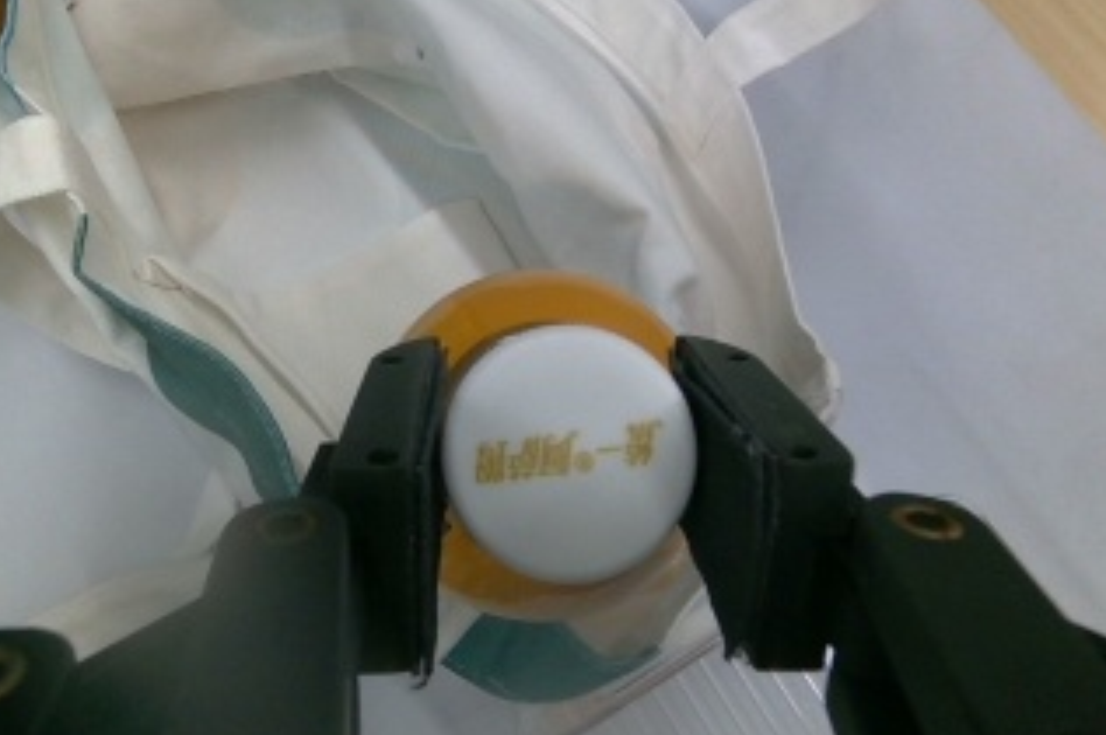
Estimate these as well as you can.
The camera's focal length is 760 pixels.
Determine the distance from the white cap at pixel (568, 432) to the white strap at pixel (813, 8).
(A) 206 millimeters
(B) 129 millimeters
A
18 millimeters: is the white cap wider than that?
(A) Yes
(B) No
A
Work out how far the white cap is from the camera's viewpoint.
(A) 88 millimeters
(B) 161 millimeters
A
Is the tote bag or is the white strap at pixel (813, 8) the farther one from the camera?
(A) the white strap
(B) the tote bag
B
